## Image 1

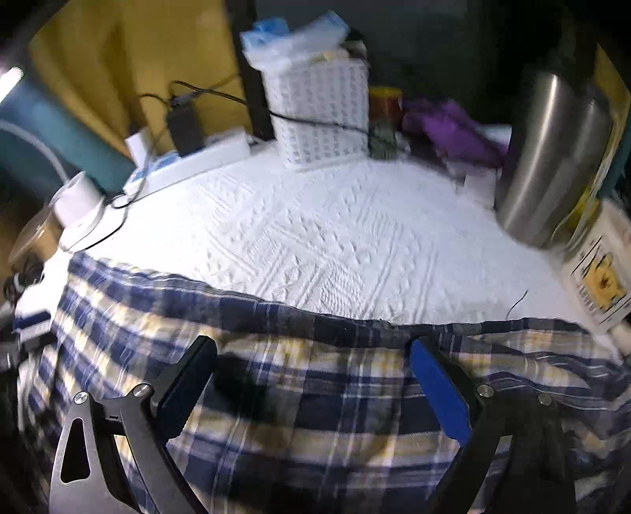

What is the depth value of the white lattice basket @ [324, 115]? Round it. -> 20cm.
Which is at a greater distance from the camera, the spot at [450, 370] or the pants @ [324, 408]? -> The pants @ [324, 408].
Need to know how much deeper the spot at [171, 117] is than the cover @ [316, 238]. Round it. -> 3cm.
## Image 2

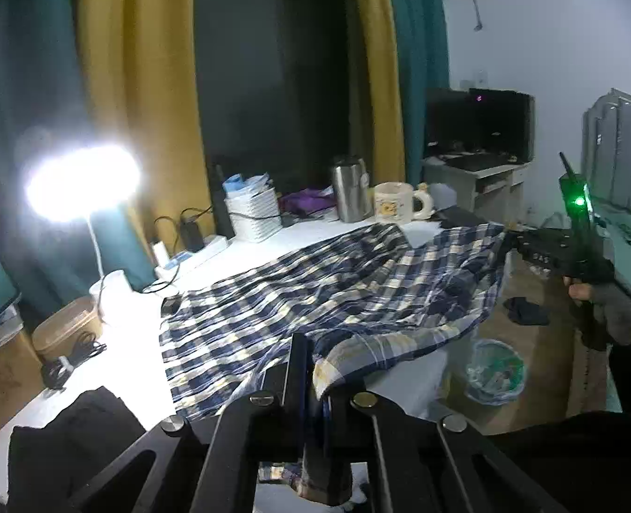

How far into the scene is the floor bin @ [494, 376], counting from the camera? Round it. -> 71cm.
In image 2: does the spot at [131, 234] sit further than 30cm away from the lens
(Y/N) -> Y.
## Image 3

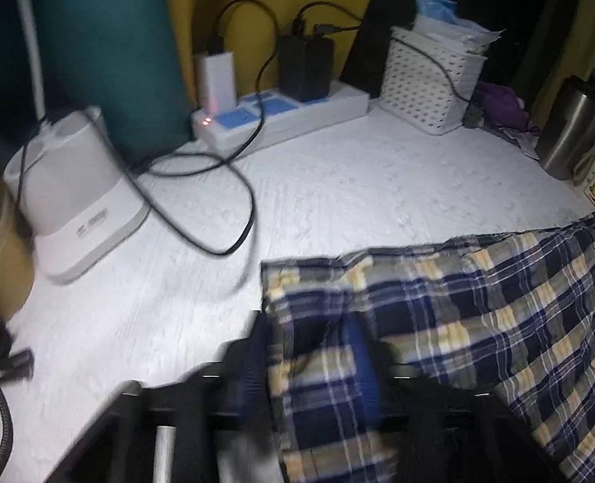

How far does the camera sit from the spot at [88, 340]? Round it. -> 12cm.
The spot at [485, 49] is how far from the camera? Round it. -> 20cm.
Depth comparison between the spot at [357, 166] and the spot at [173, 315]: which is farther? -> The spot at [357, 166].
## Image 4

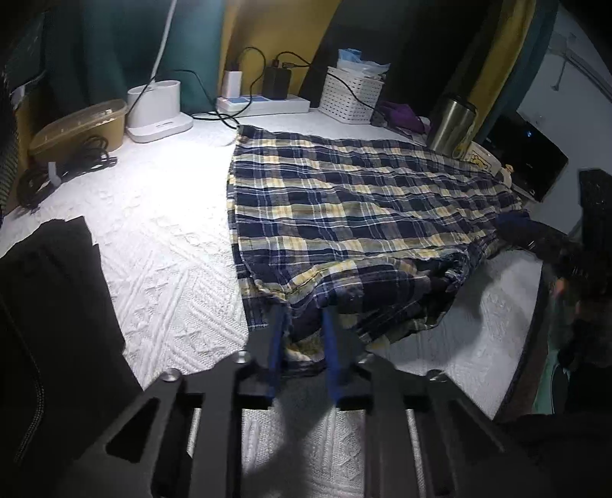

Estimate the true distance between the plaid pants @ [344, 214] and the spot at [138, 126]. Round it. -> 33cm.
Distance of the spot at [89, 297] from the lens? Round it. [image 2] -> 45cm.
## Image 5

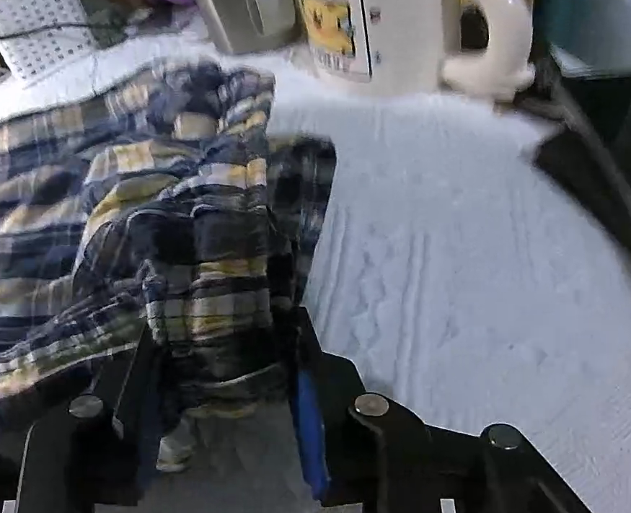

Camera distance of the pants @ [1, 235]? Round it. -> 17cm.
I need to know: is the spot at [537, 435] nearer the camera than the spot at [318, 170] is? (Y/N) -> Y.
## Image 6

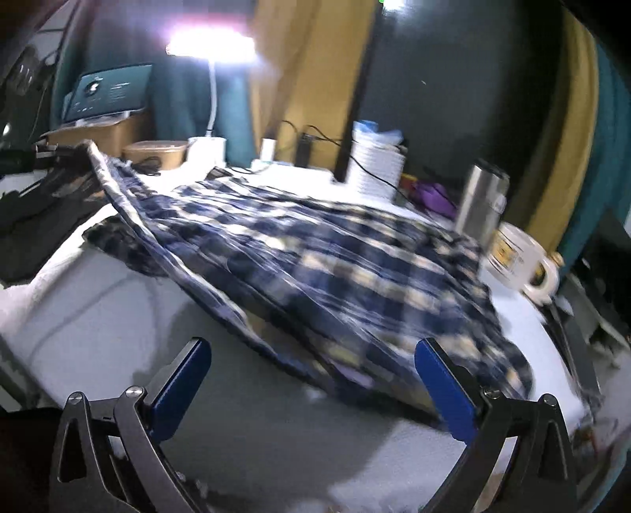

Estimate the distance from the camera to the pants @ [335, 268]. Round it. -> 20cm.
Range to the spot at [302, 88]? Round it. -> 45cm.
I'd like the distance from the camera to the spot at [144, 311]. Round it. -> 16cm.
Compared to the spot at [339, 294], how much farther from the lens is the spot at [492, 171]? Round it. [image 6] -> 12cm.
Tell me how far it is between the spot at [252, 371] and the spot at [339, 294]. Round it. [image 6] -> 9cm.
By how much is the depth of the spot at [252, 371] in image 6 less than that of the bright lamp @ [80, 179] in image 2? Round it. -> 17cm.
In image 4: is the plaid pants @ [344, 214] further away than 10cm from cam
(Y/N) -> Y.
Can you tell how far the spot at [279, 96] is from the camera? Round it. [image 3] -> 25cm.
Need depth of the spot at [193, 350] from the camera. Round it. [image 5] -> 11cm.
